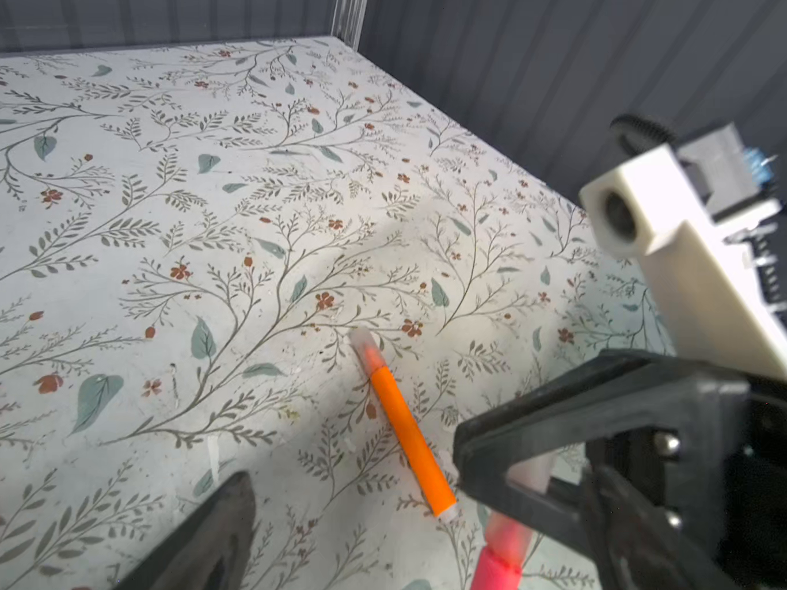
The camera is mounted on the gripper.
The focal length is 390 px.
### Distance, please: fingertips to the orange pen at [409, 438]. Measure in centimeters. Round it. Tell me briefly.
Something like 17 cm.

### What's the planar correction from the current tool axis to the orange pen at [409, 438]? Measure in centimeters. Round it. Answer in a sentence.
The gripper should go 1 cm to the left and 12 cm down.

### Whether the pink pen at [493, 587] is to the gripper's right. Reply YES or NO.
YES

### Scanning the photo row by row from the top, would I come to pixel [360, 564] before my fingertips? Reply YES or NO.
NO.

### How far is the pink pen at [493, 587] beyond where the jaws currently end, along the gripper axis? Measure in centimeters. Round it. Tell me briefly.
1 cm or so.

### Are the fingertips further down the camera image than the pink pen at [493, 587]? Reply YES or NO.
NO.

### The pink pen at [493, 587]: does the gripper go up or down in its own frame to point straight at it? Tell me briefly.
Move down.

